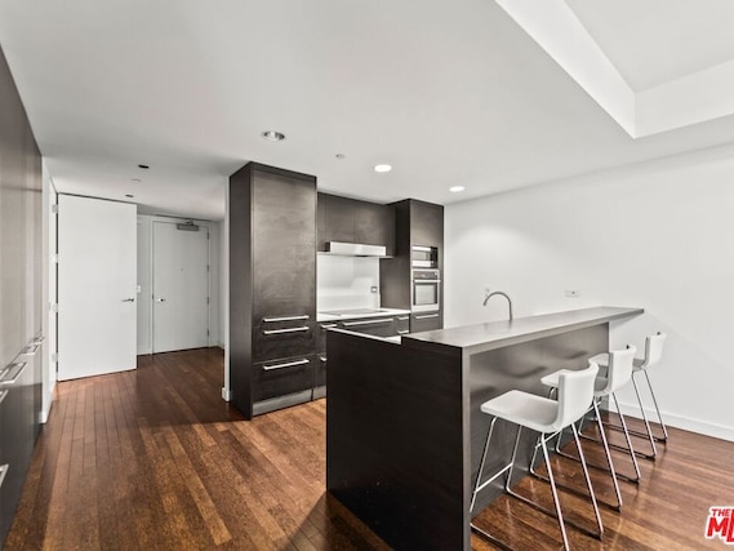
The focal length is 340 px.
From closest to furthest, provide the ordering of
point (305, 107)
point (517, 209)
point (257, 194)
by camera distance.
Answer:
point (305, 107) → point (257, 194) → point (517, 209)

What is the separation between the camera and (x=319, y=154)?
2.97 m

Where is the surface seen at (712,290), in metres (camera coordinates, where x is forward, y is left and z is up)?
(2.98, -2.88, -0.13)

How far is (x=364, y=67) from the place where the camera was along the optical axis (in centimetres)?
174

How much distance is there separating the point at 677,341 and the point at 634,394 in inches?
25.0

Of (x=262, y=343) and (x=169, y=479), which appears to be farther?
(x=262, y=343)

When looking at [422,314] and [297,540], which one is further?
[422,314]

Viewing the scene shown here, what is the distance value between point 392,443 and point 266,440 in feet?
4.89

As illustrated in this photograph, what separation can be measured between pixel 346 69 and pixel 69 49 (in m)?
1.30

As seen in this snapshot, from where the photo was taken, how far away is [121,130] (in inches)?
95.4

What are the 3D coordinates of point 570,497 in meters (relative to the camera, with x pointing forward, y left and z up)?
(2.09, -1.21, -1.32)

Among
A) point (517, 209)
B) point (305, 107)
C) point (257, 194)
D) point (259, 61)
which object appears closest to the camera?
point (259, 61)

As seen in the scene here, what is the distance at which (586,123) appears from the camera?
2436mm

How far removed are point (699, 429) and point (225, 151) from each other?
4.65 metres

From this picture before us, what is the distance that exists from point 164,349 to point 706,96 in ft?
23.7

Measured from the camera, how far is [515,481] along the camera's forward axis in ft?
7.31

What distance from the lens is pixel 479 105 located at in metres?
2.15

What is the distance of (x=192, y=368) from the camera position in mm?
4892

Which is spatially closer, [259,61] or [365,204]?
[259,61]

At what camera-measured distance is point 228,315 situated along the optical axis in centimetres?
364

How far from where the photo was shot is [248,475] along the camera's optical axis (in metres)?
2.26

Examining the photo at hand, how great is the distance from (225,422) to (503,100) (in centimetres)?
335

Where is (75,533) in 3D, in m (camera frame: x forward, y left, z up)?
(1.72, 1.52, -1.34)
